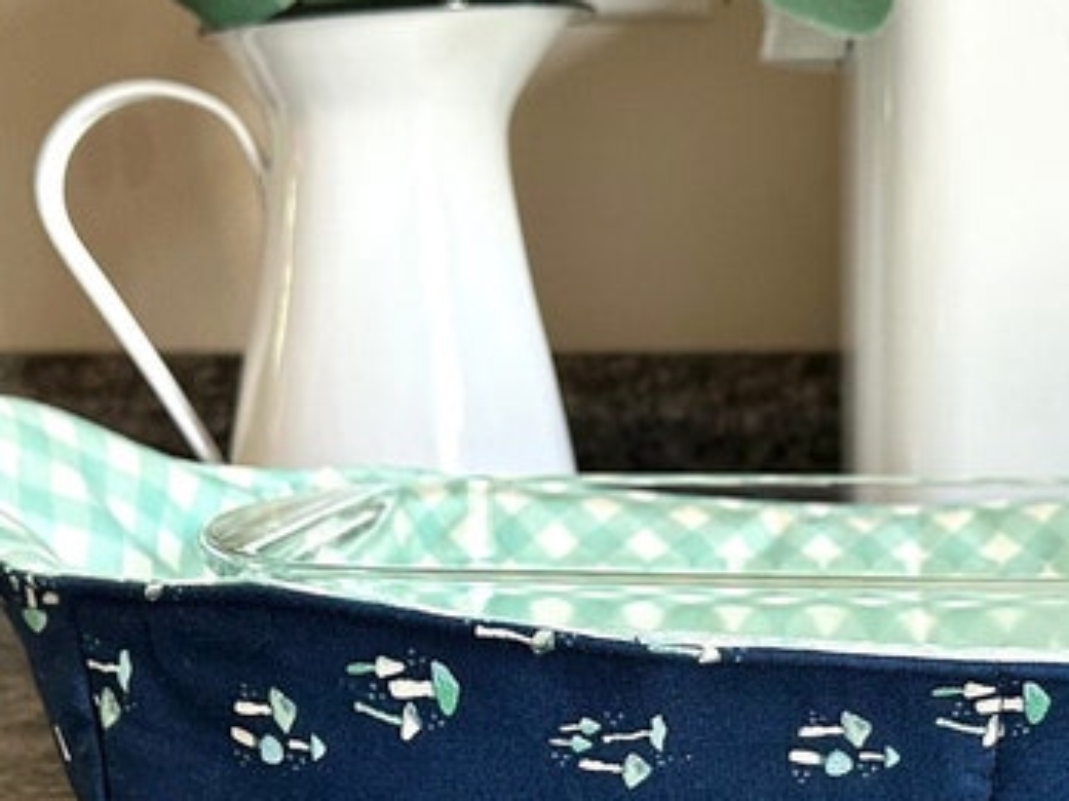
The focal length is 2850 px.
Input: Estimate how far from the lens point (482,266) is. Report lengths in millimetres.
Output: 826 mm
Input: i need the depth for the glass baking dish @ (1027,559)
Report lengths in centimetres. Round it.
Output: 78 cm
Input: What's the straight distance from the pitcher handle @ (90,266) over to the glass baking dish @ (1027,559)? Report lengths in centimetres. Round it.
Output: 29 cm
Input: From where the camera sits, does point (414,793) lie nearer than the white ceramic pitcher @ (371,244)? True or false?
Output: true
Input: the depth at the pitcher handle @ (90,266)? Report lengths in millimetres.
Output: 831 mm
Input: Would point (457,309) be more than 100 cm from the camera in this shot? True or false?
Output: false
